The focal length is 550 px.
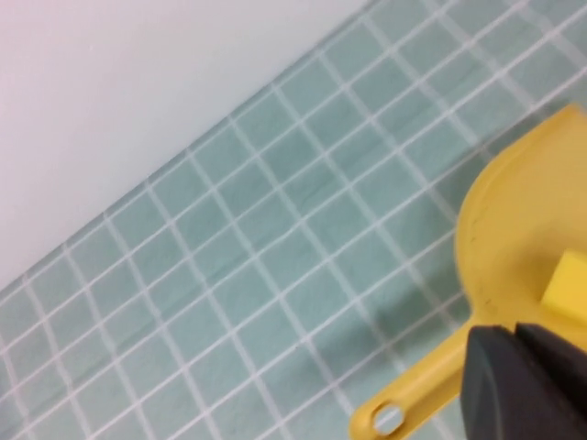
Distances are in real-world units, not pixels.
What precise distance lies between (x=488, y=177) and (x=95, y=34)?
334 mm

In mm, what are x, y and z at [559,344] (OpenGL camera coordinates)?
(48, -21, -100)

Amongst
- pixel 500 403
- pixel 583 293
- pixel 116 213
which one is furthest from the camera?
pixel 116 213

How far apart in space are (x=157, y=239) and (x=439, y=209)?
0.277 meters

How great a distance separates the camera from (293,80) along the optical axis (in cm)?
57.9

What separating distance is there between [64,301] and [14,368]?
0.265ft

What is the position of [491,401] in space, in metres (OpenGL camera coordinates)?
(0.032, -0.028, -0.089)

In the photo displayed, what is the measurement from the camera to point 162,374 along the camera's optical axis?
1.652 ft

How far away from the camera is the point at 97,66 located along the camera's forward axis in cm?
44.2

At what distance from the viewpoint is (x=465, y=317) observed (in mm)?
439

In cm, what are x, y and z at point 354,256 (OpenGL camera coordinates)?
(5.6, -2.4, -48.8)

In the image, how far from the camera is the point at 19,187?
1.618 ft

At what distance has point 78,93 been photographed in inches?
17.75

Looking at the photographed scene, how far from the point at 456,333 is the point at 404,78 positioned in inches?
10.10

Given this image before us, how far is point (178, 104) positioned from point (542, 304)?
1.193 feet

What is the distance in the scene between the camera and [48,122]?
0.456 m

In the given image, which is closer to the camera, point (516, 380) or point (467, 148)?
point (516, 380)

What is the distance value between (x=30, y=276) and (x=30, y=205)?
0.355 feet

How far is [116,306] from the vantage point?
545 mm

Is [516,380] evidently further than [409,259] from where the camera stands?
No

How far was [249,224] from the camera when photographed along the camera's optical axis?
534mm

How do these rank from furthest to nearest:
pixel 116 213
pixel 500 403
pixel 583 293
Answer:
pixel 116 213 → pixel 583 293 → pixel 500 403

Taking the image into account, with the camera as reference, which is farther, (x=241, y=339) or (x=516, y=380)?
(x=241, y=339)
